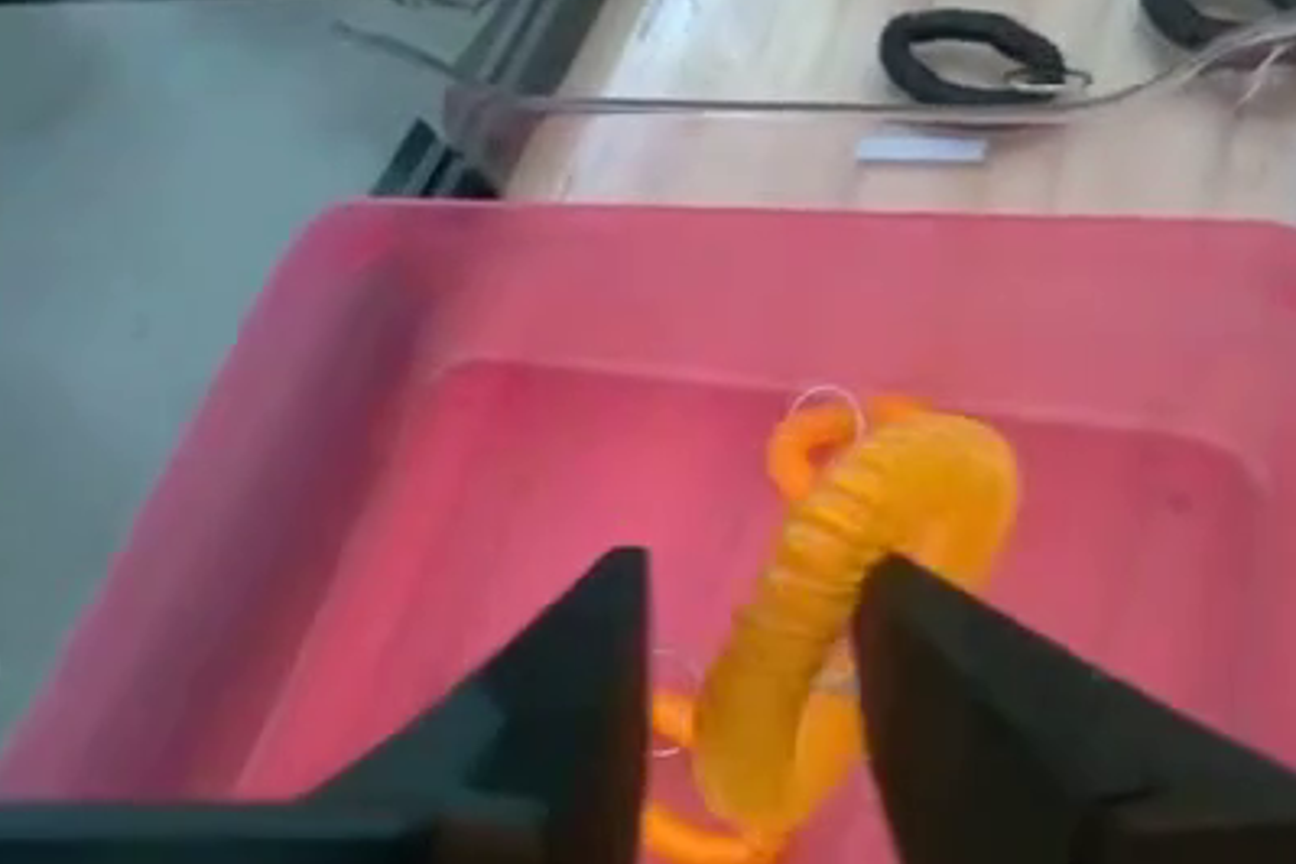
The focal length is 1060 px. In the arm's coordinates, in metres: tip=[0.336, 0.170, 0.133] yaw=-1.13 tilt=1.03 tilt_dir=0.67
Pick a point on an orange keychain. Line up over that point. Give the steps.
Orange keychain: pixel (823, 605)
Where the gripper would land: (775, 626)
Error right in the image ≈ 0.006 m
Error up in the image ≈ 0.001 m
Image right, in the arm's axes = (cos(yaw), sin(yaw)) = (cos(-1.13), sin(-1.13)) = (0.427, -0.904)
Image up, in the arm's axes = (-sin(yaw), cos(yaw)) = (0.904, 0.427)
Move = error right * image right + error up * image up = 0.006 * (0.427, -0.904) + 0.001 * (0.904, 0.427) = (0.003, -0.005) m
Target = tip + move = (0.336, 0.170) + (0.003, -0.005) = (0.339, 0.165) m
Distance to move = sqrt(0.003^2 + (-0.005)^2) = 0.006 m
Lined up before the move (within 0.02 m)? 0.006 < 0.02, so yes
